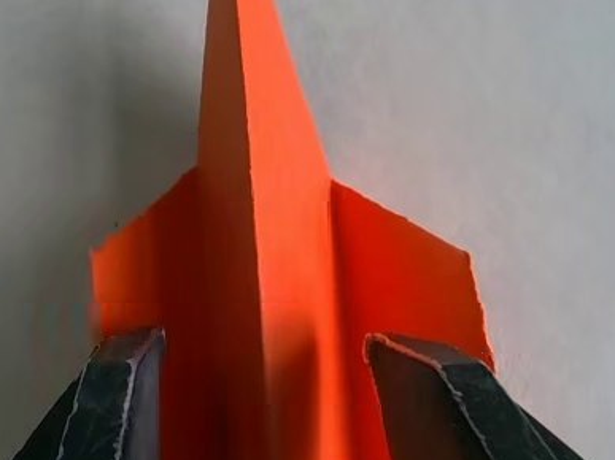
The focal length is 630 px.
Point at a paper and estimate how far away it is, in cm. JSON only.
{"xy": [267, 268], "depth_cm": 9.5}
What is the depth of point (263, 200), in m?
0.098
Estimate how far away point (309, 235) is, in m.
0.113
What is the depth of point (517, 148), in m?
0.151
